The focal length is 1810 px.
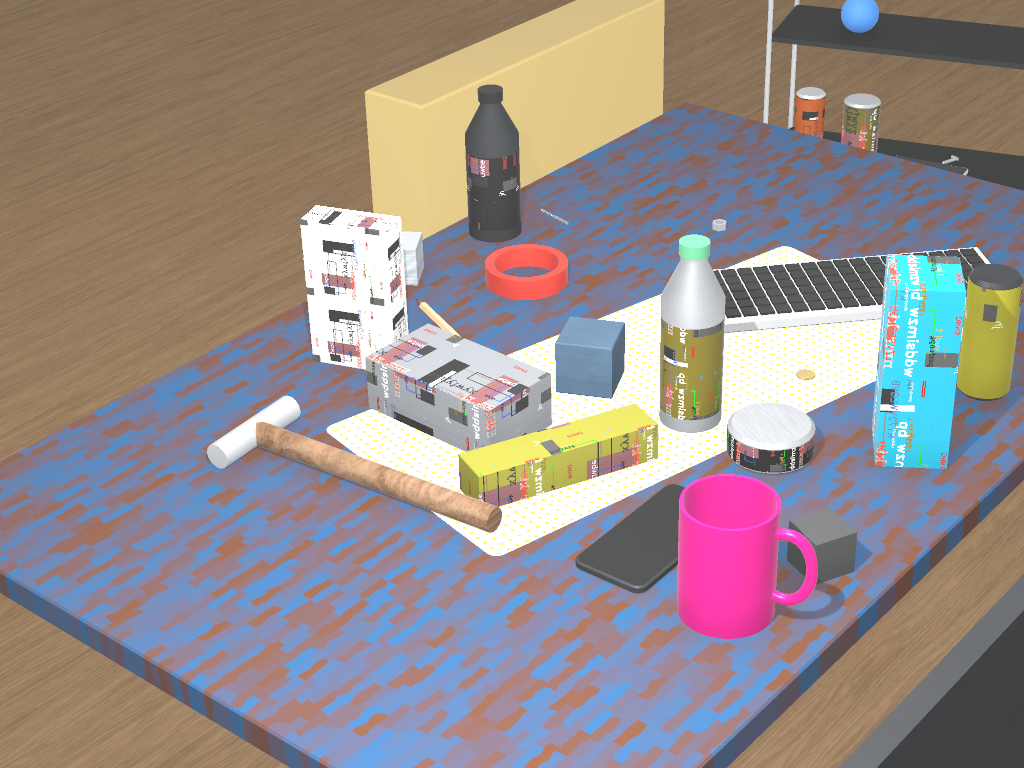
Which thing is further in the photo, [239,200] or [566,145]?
[239,200]

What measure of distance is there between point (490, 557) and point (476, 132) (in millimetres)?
680

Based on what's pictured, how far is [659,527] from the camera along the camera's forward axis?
165.4 centimetres

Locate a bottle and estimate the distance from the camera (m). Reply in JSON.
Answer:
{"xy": [493, 170], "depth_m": 2.151}

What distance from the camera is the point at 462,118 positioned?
2.930 m

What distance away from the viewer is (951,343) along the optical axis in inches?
65.73

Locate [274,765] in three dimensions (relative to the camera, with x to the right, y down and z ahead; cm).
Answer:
(-30.8, 49.5, 234.5)

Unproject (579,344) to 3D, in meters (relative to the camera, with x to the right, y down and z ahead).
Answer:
(0.069, -0.040, 1.848)

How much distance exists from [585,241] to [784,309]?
30.6 cm

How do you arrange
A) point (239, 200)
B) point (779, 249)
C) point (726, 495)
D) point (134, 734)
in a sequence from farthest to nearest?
point (239, 200)
point (134, 734)
point (779, 249)
point (726, 495)

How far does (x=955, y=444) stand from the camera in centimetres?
177.7

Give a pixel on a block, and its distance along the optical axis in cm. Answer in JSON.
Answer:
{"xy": [826, 544], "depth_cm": 156.9}

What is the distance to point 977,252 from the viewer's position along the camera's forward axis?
2107 millimetres

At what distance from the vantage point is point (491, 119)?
6.998 feet

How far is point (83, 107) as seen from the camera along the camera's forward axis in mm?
4382

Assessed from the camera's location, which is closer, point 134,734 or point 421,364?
point 421,364

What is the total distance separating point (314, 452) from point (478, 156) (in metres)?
0.539

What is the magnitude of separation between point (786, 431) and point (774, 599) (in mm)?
257

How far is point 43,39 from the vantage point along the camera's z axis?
189.70 inches
